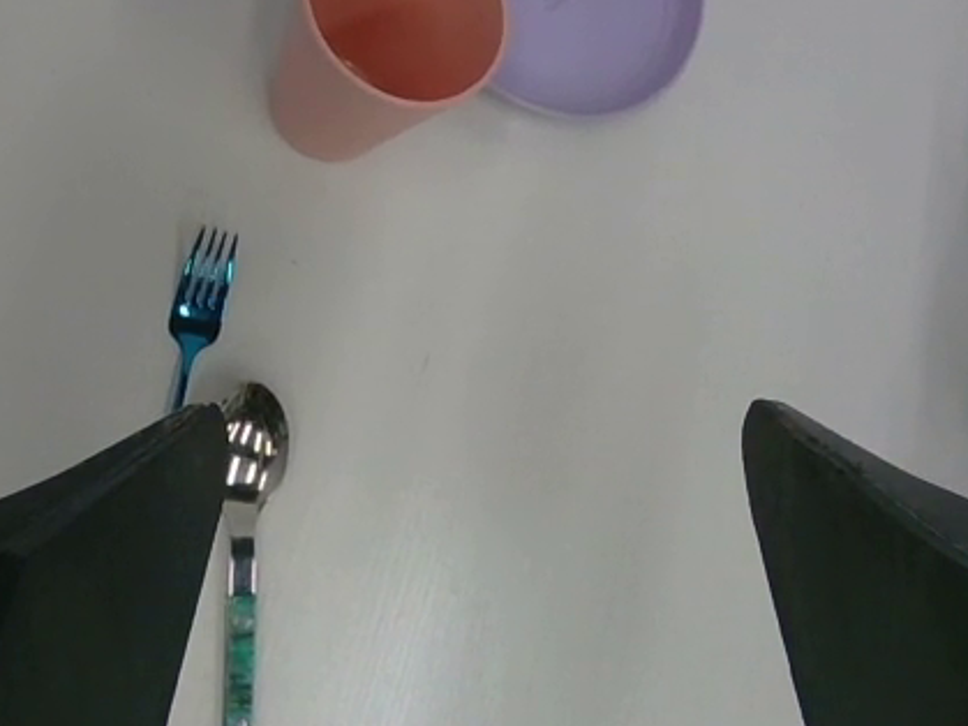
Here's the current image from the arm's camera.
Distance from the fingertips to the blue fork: thirty-one centimetres.
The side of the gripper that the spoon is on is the left.
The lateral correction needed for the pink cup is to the left.
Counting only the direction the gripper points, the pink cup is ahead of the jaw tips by thirty-one centimetres.
